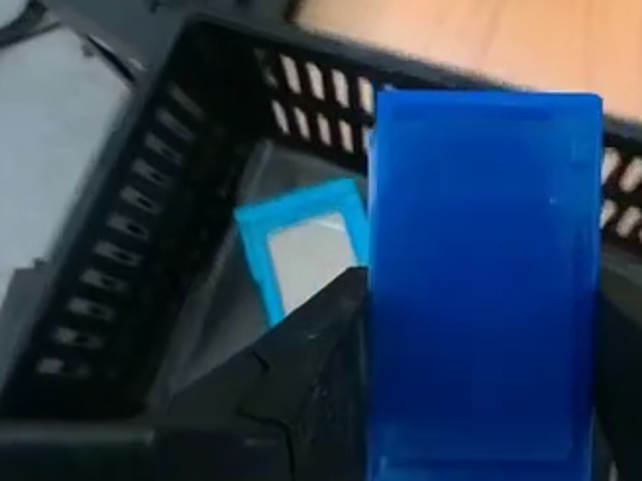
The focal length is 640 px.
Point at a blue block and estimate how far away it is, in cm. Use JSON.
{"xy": [483, 160], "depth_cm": 9.7}
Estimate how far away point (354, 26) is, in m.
0.212
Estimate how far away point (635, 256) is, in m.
0.181
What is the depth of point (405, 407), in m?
0.095
